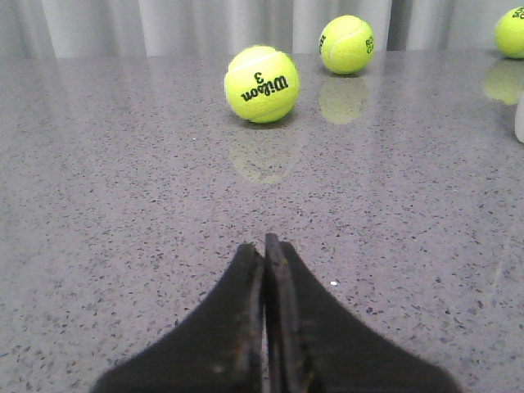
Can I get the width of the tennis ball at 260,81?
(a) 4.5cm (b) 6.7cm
b
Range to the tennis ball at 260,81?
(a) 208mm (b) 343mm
b
